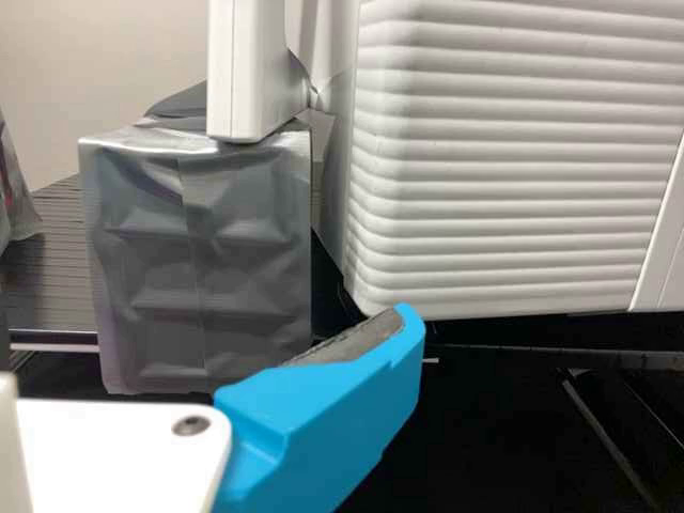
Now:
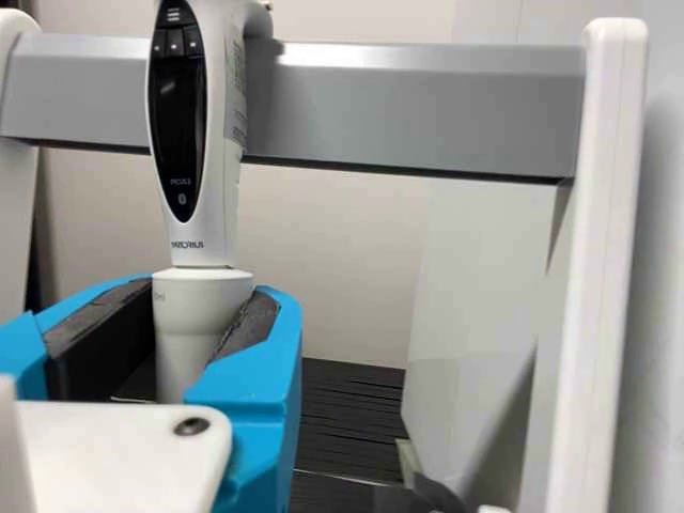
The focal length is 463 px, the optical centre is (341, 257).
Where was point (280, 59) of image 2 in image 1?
out of view
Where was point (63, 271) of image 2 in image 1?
out of view
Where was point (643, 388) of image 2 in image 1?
out of view
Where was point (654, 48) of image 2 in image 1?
out of view
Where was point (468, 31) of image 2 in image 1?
out of view
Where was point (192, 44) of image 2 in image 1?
out of view
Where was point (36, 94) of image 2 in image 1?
out of view
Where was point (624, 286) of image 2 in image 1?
out of view
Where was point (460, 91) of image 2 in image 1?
out of view
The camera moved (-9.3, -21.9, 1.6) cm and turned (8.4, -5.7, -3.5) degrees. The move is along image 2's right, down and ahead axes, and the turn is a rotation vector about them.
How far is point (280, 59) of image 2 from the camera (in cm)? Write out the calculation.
Same point in image 1: out of view, so can't triangulate
Depth by eye ~ 19.0 cm
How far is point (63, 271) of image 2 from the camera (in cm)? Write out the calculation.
Same point in image 1: out of view, so can't triangulate
Depth by eye ~ 91.2 cm
